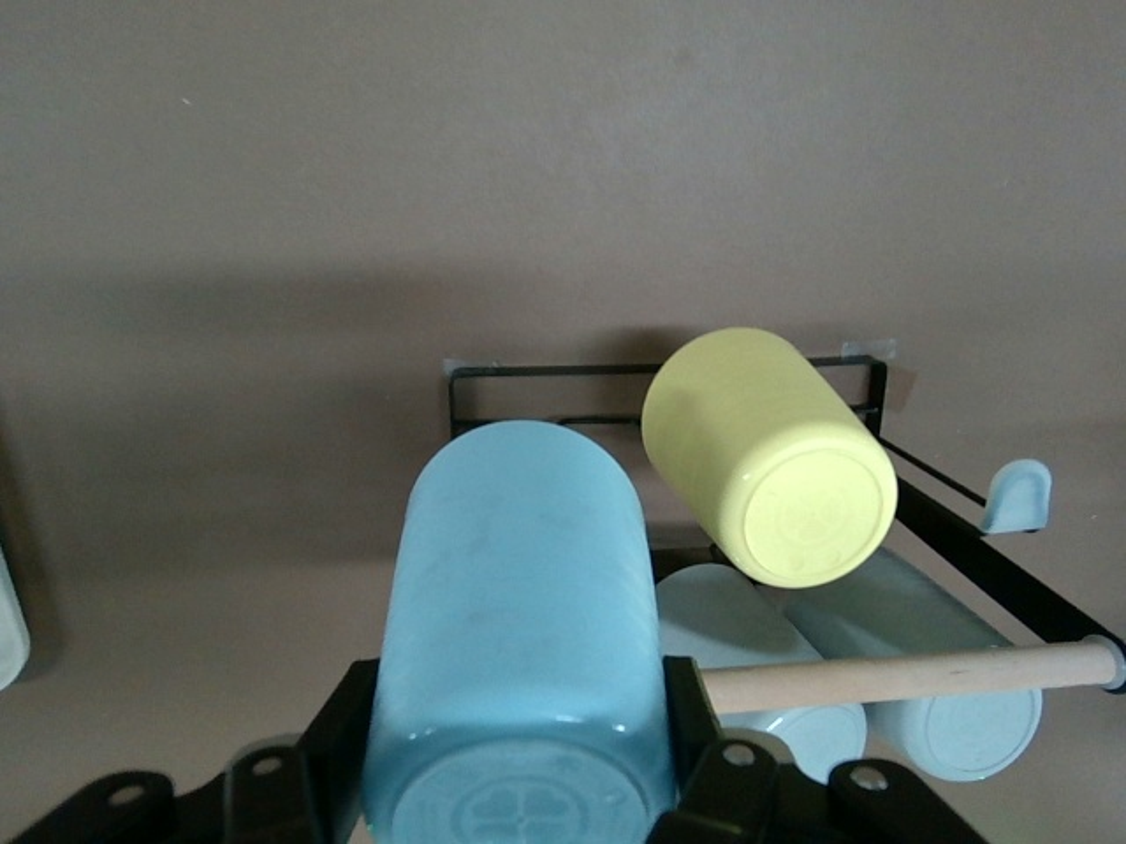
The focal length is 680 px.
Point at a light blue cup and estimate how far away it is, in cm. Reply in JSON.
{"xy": [521, 728], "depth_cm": 11.6}
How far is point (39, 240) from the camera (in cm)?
30.5
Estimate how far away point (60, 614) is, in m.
0.36
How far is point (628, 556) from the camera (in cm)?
16.0
